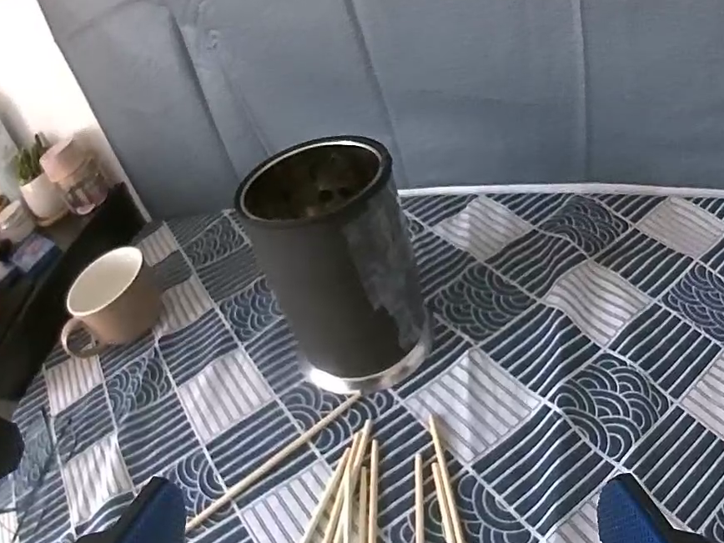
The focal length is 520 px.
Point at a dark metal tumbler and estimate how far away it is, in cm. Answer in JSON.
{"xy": [379, 311], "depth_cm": 35.8}
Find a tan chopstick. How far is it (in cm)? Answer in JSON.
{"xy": [434, 428], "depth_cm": 36.8}
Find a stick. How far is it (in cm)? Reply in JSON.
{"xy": [268, 465], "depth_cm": 37.3}
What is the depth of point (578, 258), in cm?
44.8
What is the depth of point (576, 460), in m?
0.328
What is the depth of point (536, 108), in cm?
45.5
